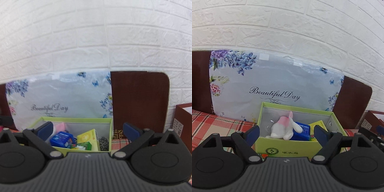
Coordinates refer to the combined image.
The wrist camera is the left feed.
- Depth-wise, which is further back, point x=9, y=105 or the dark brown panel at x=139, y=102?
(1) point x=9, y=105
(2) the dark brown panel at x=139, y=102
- 1
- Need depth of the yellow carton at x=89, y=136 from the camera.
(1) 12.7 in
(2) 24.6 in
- 1
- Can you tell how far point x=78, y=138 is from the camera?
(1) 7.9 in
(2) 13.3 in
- 2
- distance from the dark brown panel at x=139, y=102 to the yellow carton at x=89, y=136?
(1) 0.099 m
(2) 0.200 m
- 2
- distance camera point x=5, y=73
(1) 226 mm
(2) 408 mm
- 2
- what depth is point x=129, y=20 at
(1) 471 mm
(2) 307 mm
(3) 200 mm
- 2
